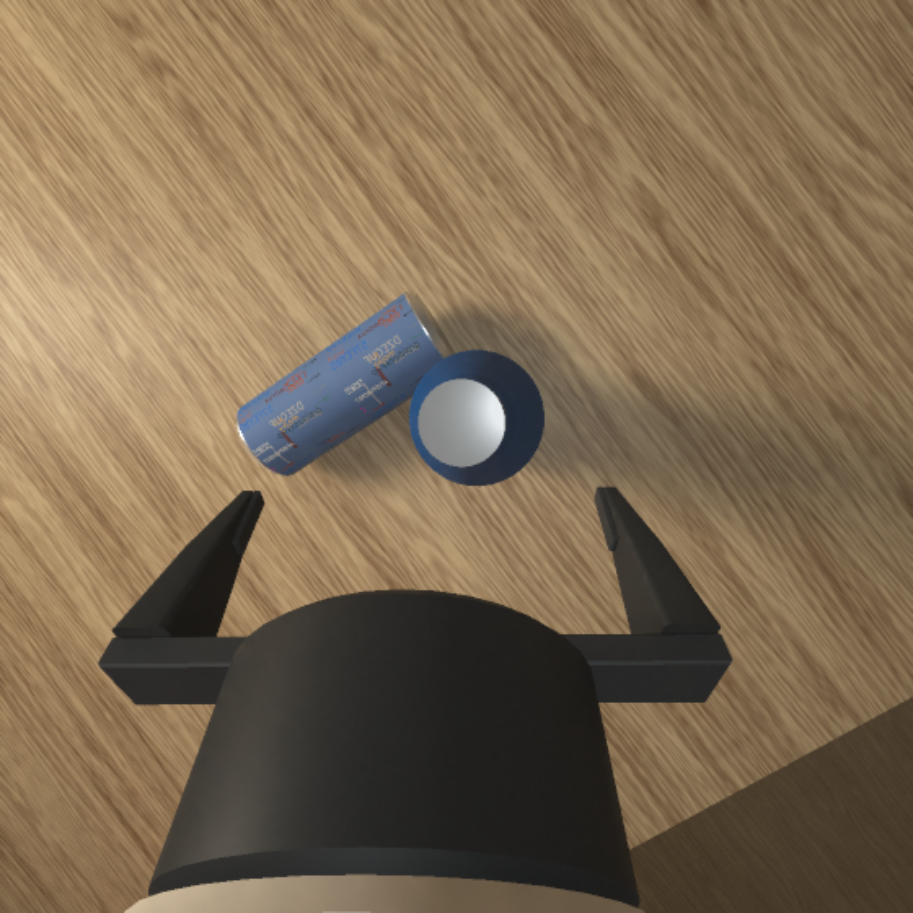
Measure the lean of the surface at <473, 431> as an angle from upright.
~90 degrees
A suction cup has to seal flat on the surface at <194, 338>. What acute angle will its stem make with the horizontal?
~90 degrees
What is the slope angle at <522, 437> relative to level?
~62 degrees
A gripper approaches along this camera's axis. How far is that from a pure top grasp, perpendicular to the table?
~10 degrees
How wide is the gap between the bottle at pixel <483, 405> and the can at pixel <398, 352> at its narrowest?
~0.5 centimetres
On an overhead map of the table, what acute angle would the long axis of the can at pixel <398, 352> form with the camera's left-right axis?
~32 degrees
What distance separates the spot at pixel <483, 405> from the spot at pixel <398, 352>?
~12.2 centimetres
